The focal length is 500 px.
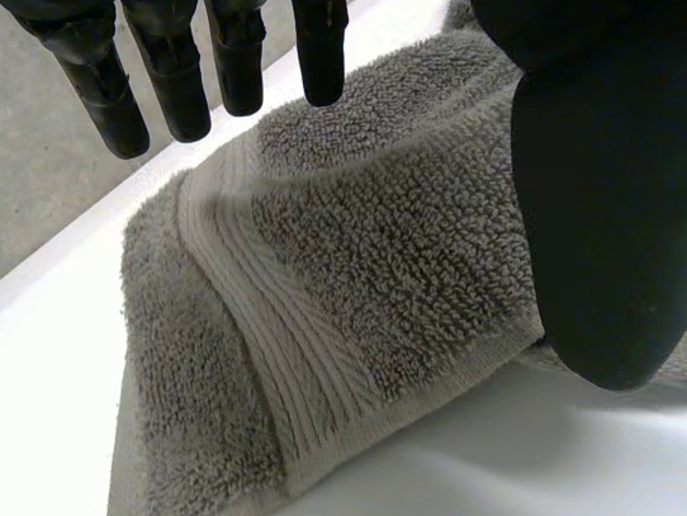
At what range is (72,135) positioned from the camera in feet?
2.10

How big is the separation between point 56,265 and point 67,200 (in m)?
0.13

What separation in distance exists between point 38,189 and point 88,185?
0.06 meters

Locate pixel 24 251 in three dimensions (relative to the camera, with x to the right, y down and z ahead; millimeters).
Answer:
(-400, -8, 612)

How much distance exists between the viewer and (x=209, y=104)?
2.472 ft

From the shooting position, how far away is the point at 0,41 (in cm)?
58.1

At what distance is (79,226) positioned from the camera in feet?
2.02

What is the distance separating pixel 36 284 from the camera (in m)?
0.53

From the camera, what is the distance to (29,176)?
2.007 ft

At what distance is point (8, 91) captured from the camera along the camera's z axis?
23.20 inches

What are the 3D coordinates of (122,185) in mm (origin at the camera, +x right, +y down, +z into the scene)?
(-299, -97, 667)

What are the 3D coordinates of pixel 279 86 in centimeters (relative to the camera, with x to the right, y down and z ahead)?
(-8.4, -22.4, 65.8)

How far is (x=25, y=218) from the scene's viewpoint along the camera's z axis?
61.2cm

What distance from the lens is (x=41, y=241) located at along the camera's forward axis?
624mm

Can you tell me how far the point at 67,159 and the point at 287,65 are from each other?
336 mm
